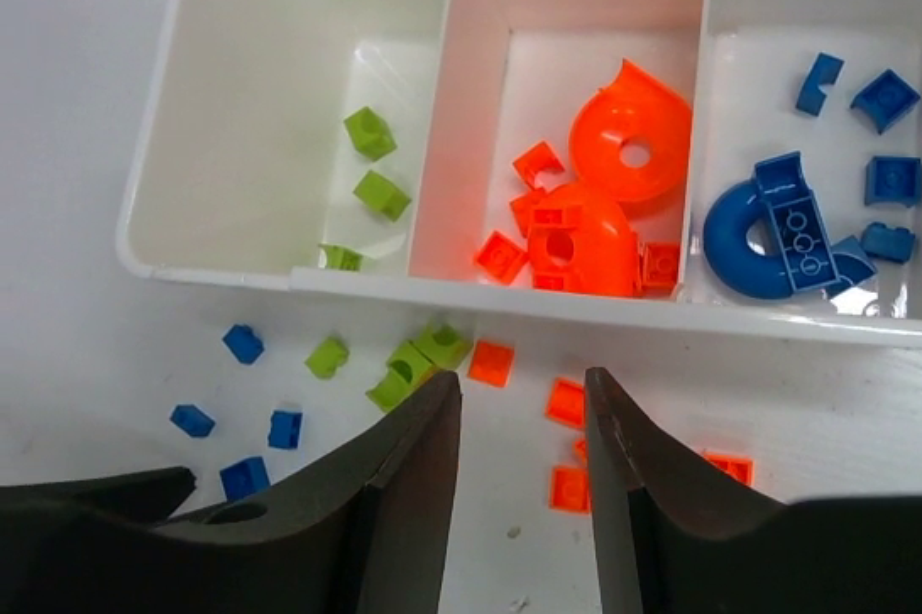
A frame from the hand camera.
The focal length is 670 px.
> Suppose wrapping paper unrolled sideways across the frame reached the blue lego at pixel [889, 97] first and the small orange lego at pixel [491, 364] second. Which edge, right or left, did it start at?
right
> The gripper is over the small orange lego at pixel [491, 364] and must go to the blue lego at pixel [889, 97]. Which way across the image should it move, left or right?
right
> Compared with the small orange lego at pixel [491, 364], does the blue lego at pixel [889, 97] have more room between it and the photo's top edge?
no
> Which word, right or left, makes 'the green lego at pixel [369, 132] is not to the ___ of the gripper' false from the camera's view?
left
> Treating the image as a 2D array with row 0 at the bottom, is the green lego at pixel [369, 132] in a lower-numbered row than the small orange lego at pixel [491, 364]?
no
